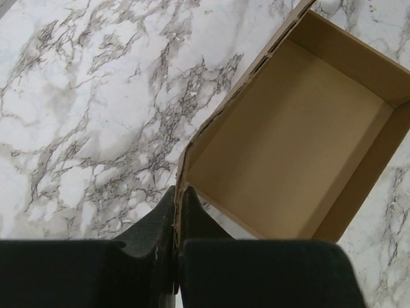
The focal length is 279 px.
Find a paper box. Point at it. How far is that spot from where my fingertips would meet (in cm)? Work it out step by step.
Where the fingertips would meet: at (181, 192), depth: about 14.9 cm
Paper box: at (300, 122), depth: about 37.0 cm
Forward = object depth - fingertip depth = 37.0 - 14.9 = 22.1 cm
Right of the fingertips: about 14.7 cm
Down from the fingertips: about -6.6 cm
Straight-line distance = sqrt(forward^2 + right^2 + down^2) = sqrt(22.1^2 + 14.7^2 + (-6.6)^2) = 27.4 cm
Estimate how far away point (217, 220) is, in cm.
35.6
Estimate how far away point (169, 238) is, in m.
0.084
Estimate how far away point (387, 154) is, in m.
0.327
